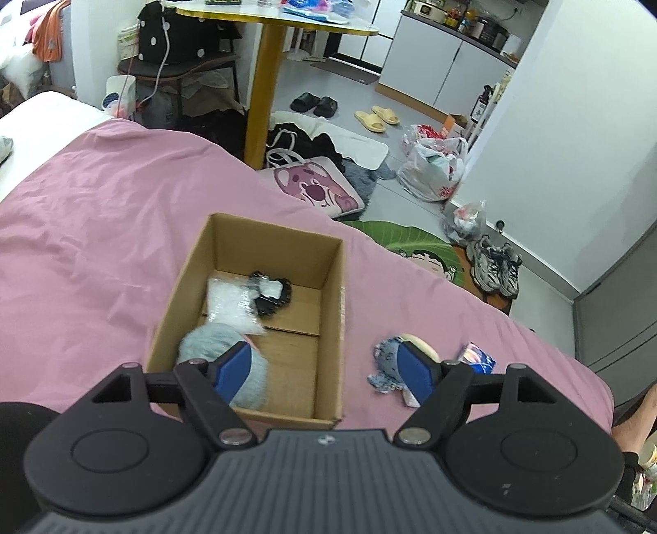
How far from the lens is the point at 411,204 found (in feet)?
4.20

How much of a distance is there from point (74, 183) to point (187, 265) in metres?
0.37

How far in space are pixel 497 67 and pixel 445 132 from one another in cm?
82.5

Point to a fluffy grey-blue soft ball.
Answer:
[205, 349]

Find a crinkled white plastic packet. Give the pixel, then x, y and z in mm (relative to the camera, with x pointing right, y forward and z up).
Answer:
(230, 302), at (-96, 299, -28)

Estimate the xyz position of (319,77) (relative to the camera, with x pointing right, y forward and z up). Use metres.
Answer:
(-0.046, 2.032, 1.535)

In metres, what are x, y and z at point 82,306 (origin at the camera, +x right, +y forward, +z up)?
(-0.295, 0.283, -0.039)

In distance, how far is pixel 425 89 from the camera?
1.91m

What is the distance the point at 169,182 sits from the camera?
426 mm

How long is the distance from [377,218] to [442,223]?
0.31 m

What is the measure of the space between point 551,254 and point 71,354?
65.33 inches

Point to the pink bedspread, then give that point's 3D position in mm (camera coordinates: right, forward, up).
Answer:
[95, 230], at (-331, 345, 63)

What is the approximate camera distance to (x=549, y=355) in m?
0.40

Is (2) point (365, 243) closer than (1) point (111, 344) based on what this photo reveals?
No

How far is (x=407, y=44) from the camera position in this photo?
5.599 feet

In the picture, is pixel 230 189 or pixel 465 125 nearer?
pixel 230 189

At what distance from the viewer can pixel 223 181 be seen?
1.478 feet

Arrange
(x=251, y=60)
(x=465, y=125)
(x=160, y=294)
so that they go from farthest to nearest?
(x=465, y=125), (x=251, y=60), (x=160, y=294)

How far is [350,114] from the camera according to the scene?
5.549ft

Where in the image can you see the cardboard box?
(334, 296)

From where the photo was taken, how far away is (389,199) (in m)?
1.26
